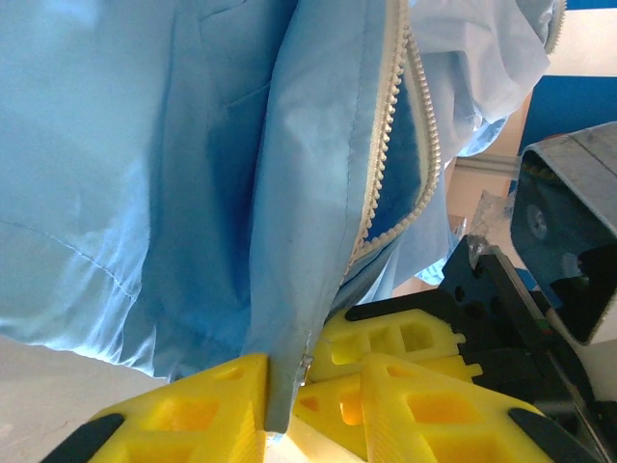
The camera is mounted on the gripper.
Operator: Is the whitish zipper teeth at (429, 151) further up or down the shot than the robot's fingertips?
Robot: Up
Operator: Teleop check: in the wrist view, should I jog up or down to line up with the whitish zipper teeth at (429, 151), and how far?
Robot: 37 mm up
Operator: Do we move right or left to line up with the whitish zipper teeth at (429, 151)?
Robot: Right
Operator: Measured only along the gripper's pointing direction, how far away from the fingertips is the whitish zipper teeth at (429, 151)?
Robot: 72 mm
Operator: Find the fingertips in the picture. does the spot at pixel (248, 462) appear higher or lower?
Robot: Lower
